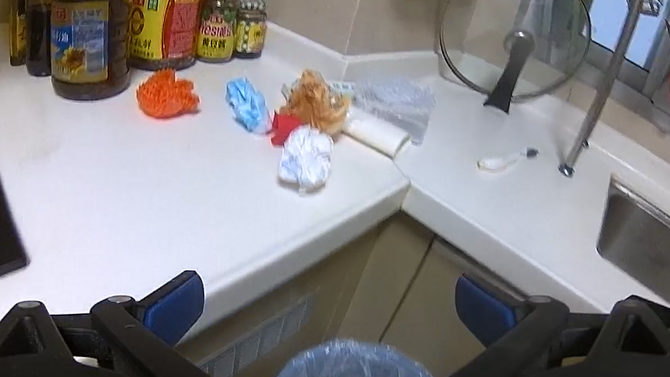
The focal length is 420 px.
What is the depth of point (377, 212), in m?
0.434
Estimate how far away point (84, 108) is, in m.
0.439
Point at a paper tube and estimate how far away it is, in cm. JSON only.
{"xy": [378, 134], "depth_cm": 50.4}
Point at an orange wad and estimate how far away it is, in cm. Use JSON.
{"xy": [168, 93], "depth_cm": 43.9}
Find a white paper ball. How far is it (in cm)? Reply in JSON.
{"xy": [307, 161], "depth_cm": 39.4}
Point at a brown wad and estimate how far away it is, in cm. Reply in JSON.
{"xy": [317, 100], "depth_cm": 44.6}
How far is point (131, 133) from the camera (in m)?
0.421
